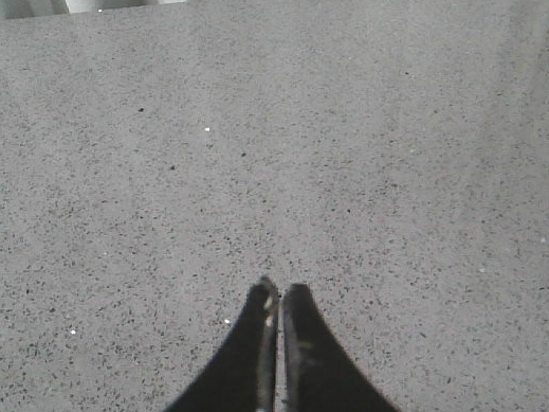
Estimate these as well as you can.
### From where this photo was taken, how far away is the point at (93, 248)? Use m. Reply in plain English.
The depth is 0.377 m.

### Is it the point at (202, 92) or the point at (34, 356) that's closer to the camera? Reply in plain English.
I'd say the point at (34, 356).

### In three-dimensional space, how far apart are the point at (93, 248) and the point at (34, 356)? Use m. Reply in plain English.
Roughly 0.082 m in a straight line.

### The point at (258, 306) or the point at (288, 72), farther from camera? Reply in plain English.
The point at (288, 72) is more distant.

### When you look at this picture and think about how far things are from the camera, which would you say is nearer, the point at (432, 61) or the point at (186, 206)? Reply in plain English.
Pretty sure it's the point at (186, 206).

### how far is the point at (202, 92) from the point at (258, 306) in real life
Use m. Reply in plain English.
Approximately 0.421 m.

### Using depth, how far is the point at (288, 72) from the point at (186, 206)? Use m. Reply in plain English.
About 0.190 m.

